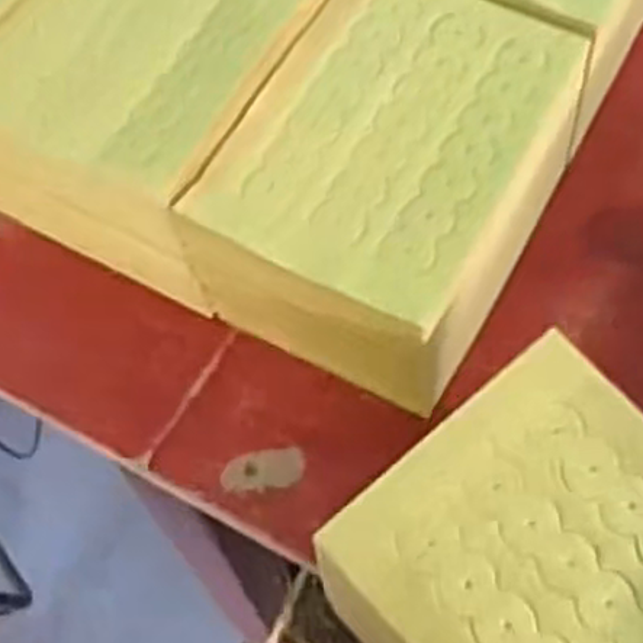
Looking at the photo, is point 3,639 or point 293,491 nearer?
point 293,491

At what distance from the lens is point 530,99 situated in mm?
417

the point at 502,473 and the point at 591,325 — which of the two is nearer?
the point at 502,473

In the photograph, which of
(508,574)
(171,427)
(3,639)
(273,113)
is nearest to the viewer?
(508,574)

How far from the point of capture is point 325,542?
333 millimetres

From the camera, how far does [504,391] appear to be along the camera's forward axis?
35.4 centimetres

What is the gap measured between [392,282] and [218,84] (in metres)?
0.116

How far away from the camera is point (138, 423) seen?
0.478 meters

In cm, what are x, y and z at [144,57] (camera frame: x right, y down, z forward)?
(-7.4, -11.1, 42.7)

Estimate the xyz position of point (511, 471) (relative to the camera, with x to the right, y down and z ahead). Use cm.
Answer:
(6.7, 5.3, 34.4)

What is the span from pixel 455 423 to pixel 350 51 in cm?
17.6

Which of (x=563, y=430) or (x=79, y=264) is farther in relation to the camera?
(x=79, y=264)

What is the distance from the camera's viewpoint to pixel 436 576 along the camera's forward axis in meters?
0.327

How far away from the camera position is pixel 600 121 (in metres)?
0.531

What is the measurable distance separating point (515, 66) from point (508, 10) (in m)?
0.029

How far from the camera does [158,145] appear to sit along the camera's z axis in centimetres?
40.9

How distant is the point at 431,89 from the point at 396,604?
0.218m

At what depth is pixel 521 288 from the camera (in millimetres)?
492

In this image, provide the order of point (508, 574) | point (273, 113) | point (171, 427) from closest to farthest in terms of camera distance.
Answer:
point (508, 574)
point (273, 113)
point (171, 427)

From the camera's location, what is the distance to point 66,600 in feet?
4.107

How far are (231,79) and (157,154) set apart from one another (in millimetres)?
48

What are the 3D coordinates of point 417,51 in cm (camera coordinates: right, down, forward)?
(4.2, -11.7, 43.2)

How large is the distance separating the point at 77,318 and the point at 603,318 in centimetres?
26.0
